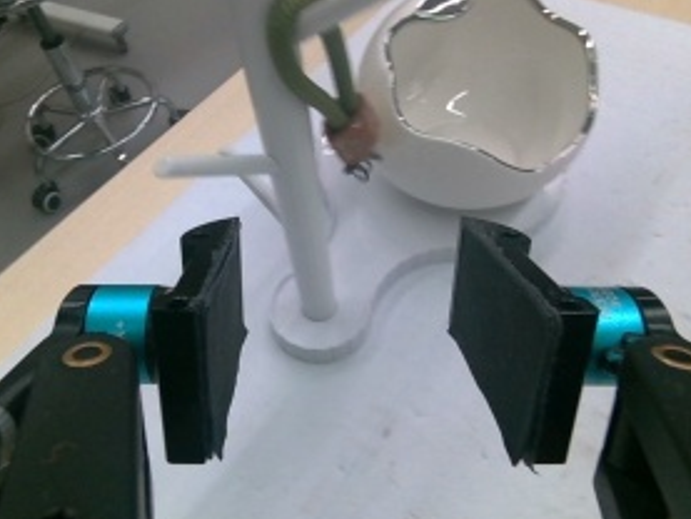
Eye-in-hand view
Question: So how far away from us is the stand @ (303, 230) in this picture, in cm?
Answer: Its depth is about 24.2 cm.

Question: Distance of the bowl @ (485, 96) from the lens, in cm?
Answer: 34.0 cm, roughly.

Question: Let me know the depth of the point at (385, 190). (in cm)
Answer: Roughly 35.3 cm from the viewpoint.

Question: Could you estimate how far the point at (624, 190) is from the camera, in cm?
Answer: Looks like 36.6 cm.

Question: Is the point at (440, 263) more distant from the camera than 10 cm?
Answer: yes

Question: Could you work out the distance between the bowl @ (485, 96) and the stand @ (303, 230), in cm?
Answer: Just about 16.8 cm.

